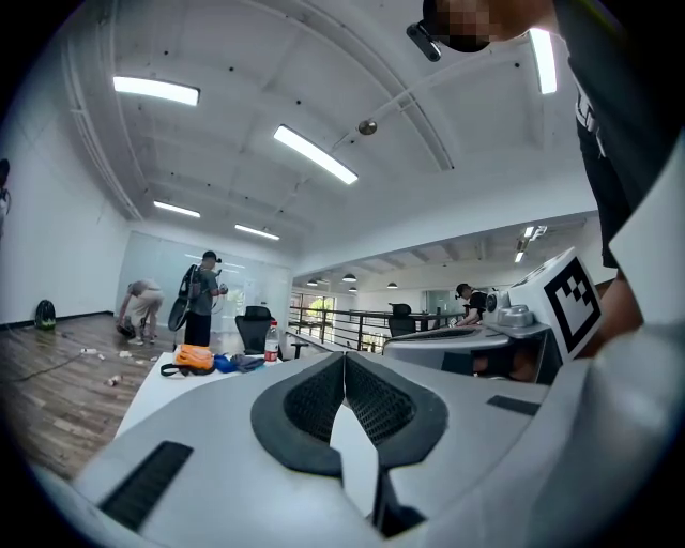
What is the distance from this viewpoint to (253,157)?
8.893 feet

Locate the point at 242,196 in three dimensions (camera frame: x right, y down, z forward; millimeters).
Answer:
(-2977, -2239, 3959)

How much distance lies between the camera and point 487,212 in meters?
1.809

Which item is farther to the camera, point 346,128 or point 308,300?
point 308,300

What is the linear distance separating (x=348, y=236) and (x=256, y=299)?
3636 mm

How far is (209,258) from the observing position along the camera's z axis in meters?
1.882

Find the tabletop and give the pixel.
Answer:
[161,391]

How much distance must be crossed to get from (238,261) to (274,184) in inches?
109.88

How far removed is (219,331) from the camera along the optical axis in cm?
398.4

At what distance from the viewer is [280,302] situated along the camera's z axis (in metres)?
5.473

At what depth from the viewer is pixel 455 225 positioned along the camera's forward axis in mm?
2164

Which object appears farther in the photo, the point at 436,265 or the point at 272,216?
the point at 436,265

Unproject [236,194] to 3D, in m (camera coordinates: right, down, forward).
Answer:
(-3.111, -2.263, 3.820)

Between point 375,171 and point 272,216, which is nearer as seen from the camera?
point 375,171

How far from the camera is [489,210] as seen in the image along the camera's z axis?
5.861ft

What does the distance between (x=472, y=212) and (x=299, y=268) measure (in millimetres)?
5251

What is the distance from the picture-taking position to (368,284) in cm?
622.6

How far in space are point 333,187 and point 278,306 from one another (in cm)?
422.3
